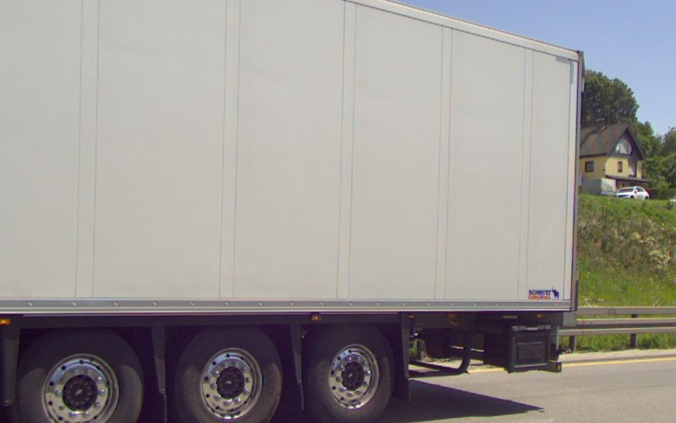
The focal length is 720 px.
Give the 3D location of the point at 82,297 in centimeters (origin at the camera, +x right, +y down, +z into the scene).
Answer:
(-193, 62, 528)

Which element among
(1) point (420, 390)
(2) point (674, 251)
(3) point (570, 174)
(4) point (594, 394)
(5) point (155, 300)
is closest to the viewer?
(5) point (155, 300)

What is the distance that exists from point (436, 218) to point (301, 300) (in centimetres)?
174

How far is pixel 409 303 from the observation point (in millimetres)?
7222

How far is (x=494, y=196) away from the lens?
7877mm

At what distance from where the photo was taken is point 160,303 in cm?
576

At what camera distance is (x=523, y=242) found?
26.6 ft

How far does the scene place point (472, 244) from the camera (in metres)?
7.69

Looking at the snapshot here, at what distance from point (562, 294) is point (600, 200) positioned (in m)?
1.27

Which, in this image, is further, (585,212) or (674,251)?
(674,251)

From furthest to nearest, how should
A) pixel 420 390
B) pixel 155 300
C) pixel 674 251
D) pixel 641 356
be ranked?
pixel 674 251 > pixel 641 356 > pixel 420 390 > pixel 155 300

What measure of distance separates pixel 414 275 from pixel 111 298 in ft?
10.1

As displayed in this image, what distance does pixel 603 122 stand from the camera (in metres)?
8.94

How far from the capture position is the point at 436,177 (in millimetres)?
7373

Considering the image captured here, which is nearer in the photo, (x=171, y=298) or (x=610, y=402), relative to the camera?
(x=171, y=298)

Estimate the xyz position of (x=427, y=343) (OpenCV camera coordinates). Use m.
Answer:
(0.92, 1.32, 7.47)

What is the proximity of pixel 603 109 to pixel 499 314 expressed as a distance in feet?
8.65

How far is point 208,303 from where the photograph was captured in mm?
5992

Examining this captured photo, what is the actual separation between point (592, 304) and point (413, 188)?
3035 mm

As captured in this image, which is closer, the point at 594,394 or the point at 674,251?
the point at 594,394

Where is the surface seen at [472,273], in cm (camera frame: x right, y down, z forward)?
(139, 63, 765)

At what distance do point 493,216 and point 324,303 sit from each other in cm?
220

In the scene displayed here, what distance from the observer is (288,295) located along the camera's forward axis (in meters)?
6.42
